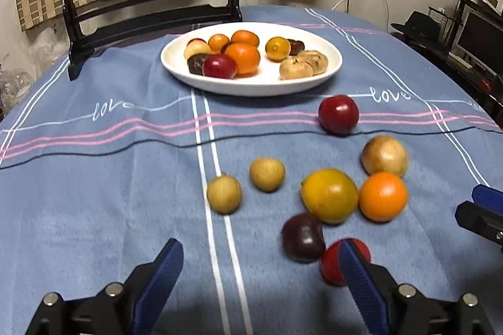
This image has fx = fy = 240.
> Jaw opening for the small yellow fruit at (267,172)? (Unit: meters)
My estimate is 0.027 meters.
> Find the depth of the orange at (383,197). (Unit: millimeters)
Looks like 158 millimeters.
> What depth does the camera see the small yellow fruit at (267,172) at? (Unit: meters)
Its depth is about 0.179 meters.
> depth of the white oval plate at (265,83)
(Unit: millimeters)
Maybe 228 millimeters.
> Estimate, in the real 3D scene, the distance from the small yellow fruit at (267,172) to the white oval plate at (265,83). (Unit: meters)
About 0.102 meters.
